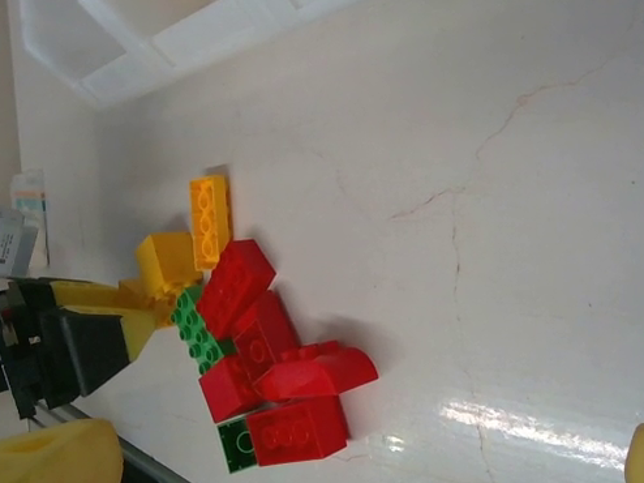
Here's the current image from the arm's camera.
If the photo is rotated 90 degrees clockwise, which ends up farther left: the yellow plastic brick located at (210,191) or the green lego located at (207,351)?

The green lego.

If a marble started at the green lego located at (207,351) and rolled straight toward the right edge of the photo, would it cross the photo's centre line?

Yes.

